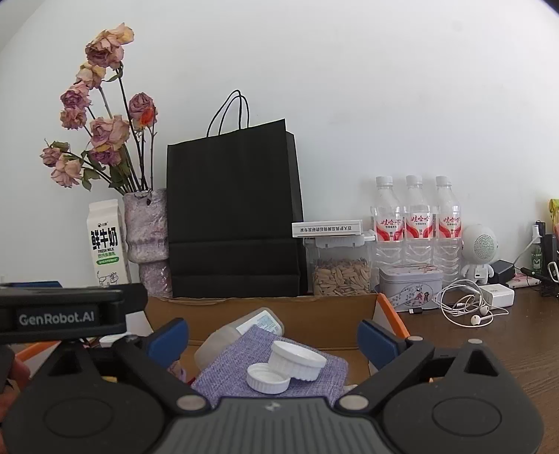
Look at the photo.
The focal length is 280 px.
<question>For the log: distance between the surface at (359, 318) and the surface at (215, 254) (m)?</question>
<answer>Close to 0.289 m.</answer>
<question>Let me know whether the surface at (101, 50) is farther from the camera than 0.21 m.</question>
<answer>yes</answer>
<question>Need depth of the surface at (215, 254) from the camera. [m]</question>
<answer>Close to 0.490 m.</answer>
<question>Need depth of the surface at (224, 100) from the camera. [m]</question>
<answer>I'd estimate 0.587 m.</answer>
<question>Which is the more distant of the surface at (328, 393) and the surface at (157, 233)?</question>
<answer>The surface at (157, 233) is the farther one.</answer>
